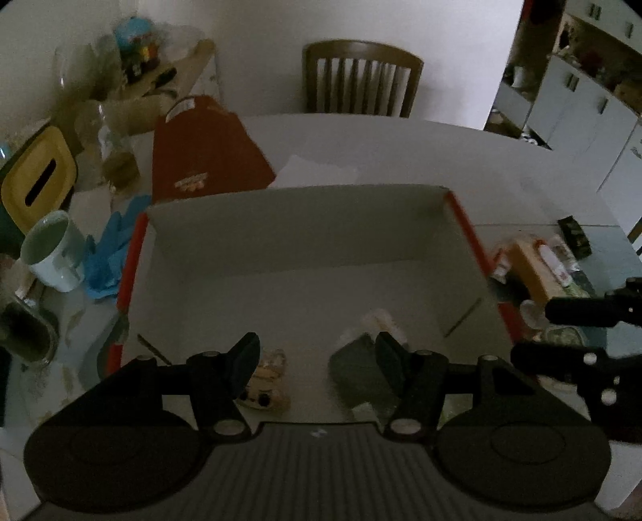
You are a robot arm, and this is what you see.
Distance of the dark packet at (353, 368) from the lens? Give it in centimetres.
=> 23 centimetres
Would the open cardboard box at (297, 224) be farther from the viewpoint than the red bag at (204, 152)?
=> no
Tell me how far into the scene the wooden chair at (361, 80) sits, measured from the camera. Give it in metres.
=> 1.04 metres
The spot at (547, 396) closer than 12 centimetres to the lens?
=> yes
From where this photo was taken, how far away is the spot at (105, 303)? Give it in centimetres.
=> 28 centimetres
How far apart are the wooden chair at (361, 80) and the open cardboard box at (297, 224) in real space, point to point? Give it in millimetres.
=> 1072 millimetres
